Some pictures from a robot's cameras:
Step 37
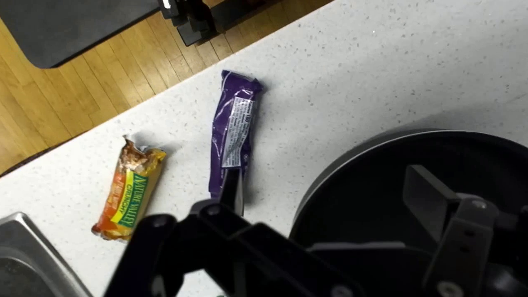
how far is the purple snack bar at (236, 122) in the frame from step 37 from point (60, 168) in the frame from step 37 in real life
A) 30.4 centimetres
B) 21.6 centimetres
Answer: B
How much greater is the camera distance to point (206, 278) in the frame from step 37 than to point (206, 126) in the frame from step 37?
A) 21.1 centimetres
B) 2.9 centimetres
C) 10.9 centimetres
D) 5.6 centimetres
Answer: D
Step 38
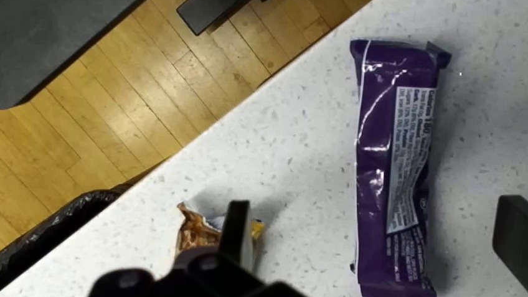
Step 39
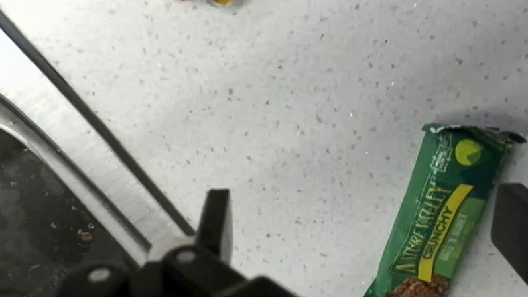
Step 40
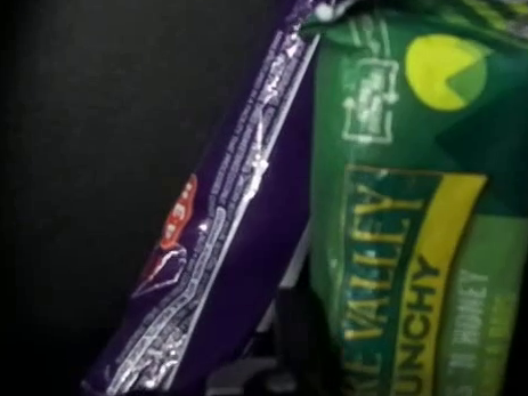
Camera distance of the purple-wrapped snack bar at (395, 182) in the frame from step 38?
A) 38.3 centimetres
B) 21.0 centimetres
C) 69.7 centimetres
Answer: B
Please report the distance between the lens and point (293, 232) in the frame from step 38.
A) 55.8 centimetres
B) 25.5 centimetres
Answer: B
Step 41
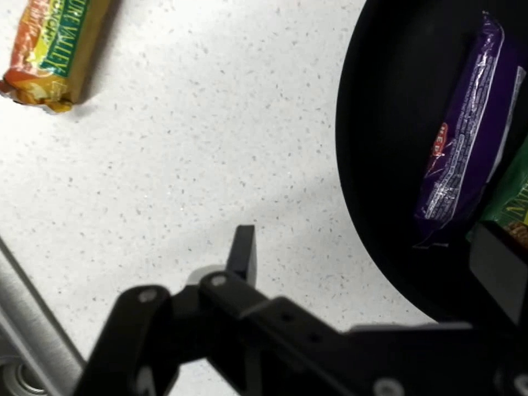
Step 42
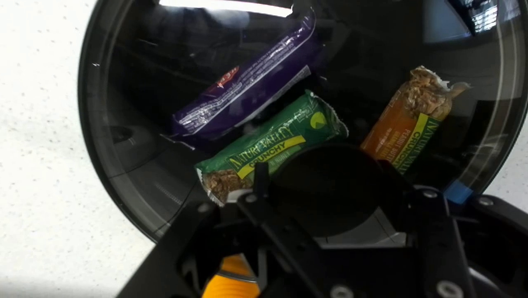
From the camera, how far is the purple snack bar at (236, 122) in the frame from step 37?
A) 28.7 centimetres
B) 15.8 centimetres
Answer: A
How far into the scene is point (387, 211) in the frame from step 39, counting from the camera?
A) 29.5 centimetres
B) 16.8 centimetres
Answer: A
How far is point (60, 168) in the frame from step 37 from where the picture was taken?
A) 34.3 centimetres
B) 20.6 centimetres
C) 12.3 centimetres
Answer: A
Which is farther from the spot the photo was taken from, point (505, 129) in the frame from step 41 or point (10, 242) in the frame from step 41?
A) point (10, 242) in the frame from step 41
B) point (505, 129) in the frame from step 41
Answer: A
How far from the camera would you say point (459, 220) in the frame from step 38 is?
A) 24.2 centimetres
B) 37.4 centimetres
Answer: A
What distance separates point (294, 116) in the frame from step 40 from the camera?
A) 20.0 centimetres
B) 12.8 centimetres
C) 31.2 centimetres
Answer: A
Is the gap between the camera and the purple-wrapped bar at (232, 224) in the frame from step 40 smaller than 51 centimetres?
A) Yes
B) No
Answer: A
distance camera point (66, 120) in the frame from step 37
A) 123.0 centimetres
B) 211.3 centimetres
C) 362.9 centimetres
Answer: A
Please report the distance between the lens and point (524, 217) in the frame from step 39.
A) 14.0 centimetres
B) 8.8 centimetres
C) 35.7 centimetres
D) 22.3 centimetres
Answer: A
